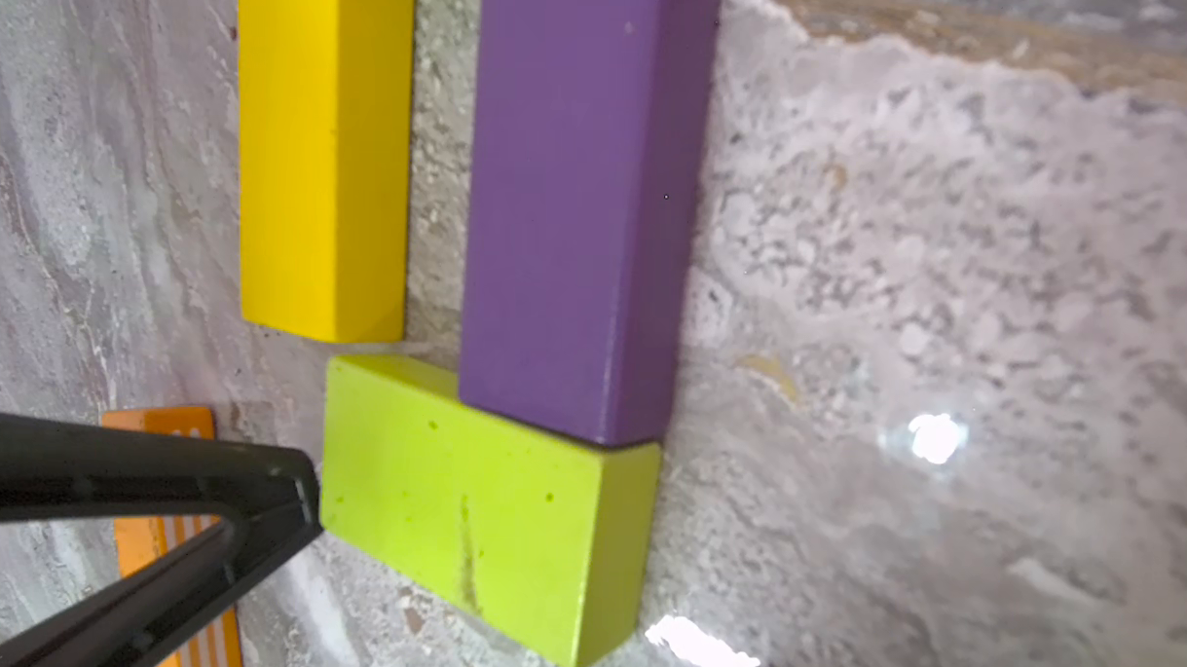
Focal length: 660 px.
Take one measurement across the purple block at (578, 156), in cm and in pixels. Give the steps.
Actual size ≈ 3.1 cm
Edges: (474, 149), (699, 166)
Size in pixels = √((699 - 474)² + (166 - 149)²) = 226 px
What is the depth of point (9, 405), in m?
0.25
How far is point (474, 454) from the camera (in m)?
0.10
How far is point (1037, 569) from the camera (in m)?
0.07
